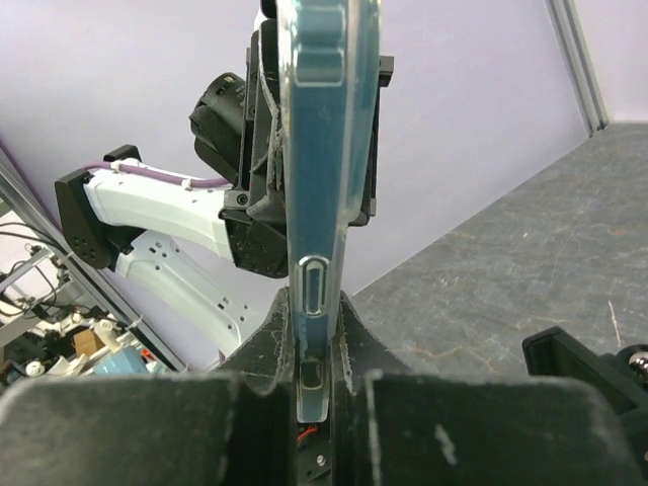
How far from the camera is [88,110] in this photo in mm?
650

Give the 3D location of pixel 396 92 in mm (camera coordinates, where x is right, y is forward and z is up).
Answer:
(140, 743, 285)

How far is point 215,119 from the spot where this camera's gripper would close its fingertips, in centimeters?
18.7

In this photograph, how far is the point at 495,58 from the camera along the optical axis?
2.496ft

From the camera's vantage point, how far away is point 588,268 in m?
0.50

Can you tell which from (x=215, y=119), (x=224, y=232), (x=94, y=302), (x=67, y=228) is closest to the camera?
(x=215, y=119)

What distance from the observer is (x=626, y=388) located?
0.582 feet

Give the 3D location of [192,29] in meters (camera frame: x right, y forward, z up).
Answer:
(-0.212, 0.642, 0.351)

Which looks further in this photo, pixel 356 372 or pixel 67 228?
pixel 67 228

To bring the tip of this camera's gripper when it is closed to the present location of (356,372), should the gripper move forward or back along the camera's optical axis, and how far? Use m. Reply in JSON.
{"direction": "back", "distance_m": 0.073}

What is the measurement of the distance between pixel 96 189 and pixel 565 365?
16.47 inches

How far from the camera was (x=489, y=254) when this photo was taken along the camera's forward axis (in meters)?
0.64

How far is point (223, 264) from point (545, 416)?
781mm

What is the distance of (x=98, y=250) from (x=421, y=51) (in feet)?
2.10

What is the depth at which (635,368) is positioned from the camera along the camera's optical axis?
20.0cm

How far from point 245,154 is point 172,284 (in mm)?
283

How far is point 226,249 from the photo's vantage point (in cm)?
34.7

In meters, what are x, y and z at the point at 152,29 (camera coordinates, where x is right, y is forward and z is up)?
(-0.274, 0.632, 0.345)

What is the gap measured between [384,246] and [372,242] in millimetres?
29

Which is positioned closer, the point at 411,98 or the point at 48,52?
the point at 48,52

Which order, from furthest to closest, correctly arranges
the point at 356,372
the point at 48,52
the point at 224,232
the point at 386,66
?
the point at 48,52 → the point at 224,232 → the point at 386,66 → the point at 356,372

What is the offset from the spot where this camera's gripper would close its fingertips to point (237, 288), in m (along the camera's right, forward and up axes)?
(-0.170, 0.655, -0.069)

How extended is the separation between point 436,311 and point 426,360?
3.79 inches

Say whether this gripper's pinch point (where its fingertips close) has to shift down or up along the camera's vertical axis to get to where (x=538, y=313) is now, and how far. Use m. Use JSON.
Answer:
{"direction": "down", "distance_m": 0.066}

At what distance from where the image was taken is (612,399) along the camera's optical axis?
0.18 metres

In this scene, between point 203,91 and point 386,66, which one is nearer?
point 386,66

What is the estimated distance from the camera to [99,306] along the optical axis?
74.7cm
